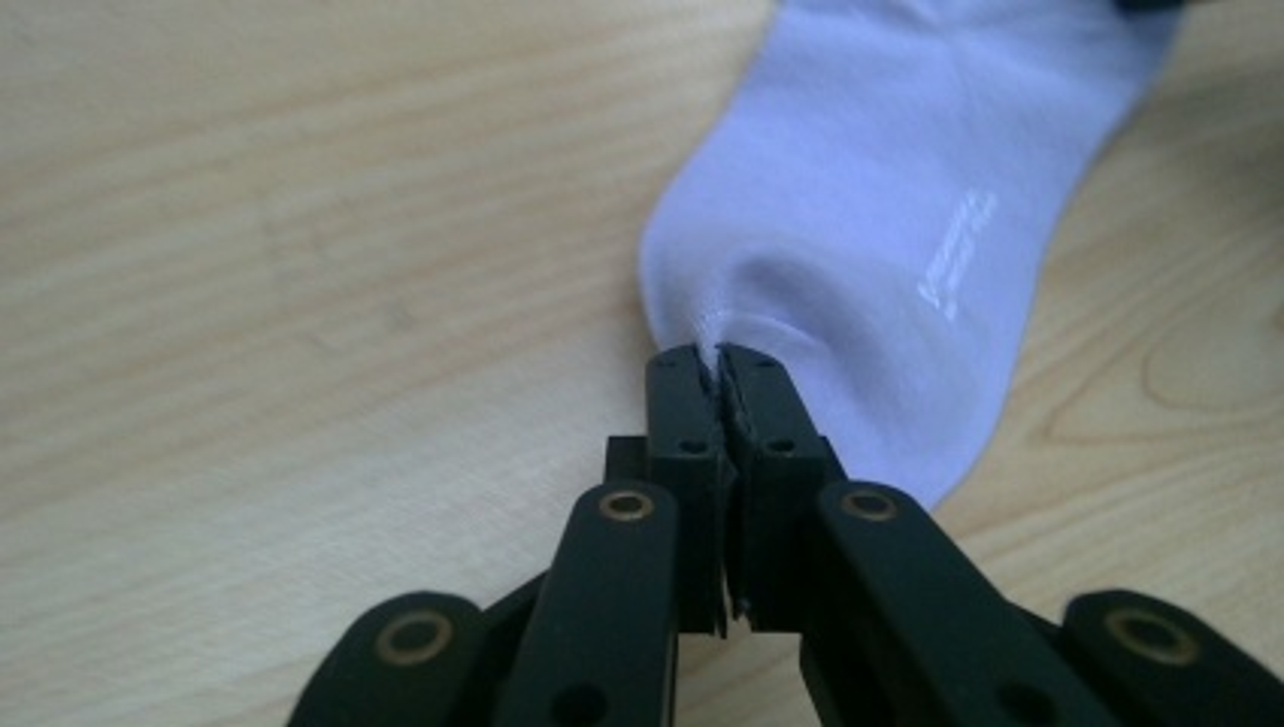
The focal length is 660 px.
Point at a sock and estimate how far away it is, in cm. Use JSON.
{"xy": [852, 219], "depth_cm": 13.3}
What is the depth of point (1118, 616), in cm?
5.7
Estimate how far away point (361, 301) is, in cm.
12.9
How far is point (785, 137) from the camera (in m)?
0.14
